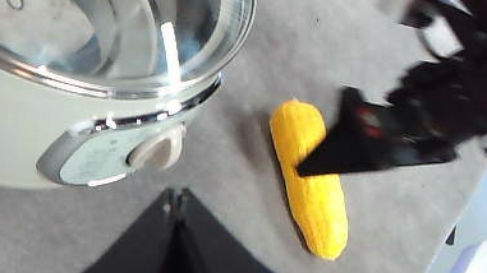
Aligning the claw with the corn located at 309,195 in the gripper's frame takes 10.7 cm right and 16.9 cm down.
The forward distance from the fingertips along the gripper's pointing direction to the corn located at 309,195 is 29.1 cm.
